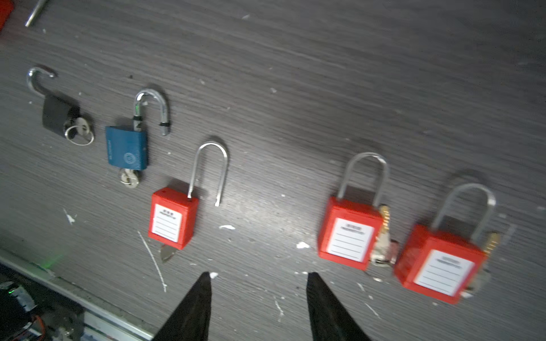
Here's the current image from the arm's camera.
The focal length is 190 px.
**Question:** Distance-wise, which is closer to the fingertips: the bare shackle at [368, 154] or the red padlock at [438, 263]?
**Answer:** the bare shackle

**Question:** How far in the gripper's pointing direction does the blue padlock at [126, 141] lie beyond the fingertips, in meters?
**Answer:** 0.108 meters from the fingertips.

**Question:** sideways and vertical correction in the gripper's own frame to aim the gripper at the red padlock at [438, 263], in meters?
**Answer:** It's 0.133 meters right and 0.033 meters down.

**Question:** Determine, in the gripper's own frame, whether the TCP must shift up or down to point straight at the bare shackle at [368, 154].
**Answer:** Move the gripper up.

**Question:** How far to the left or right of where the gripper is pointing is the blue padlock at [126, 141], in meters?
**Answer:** Maybe 0.122 meters left.

